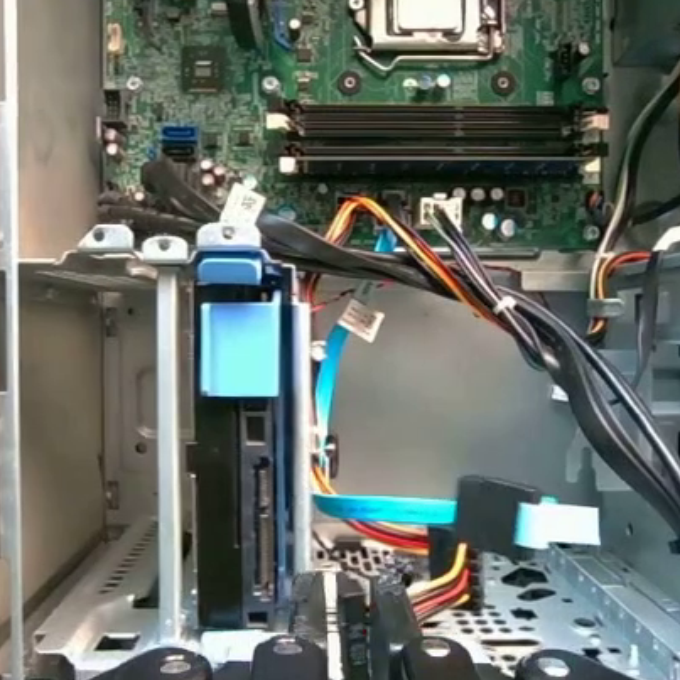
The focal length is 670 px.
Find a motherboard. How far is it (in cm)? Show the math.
Position in the image: (415, 70)
Opposite edges: (105, 88), (603, 88)
Span in pixels = 603 - 105 = 498 px
Physical span: about 24.2 cm
Distance = focal length * physical span / span in pixels = 670 * 24.2 / 498 = 32.6 cm
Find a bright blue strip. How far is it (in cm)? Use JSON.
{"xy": [355, 508], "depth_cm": 22.9}
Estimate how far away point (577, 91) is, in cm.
32.6
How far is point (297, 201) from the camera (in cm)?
32.5
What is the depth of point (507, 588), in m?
0.285
